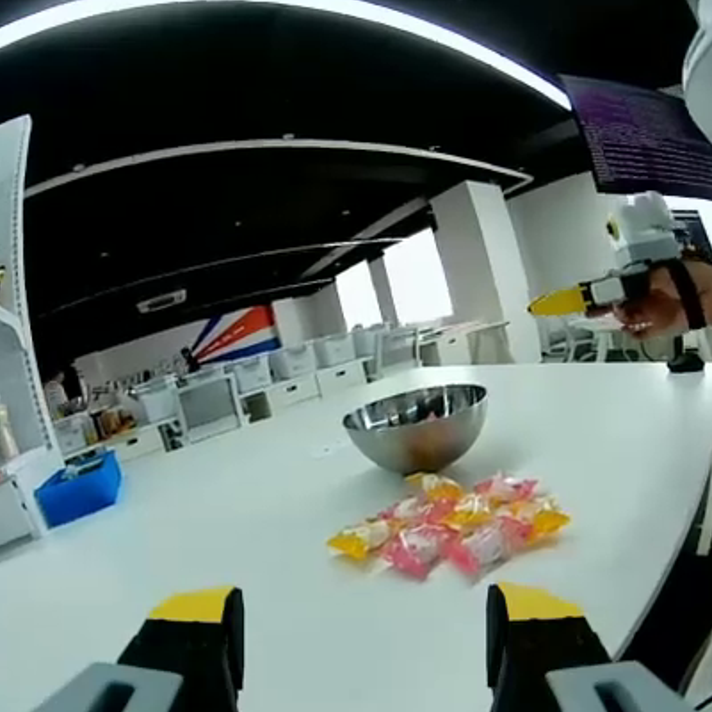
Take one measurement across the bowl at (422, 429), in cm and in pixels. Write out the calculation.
Physical size ≈ 15.8 cm
Opposite edges: (358, 447), (484, 415)
Apparent size = sqrt((484 - 358)^2 + (447 - 415)^2) = 130 px
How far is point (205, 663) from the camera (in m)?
0.064
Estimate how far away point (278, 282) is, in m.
5.700
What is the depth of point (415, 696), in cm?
17.1
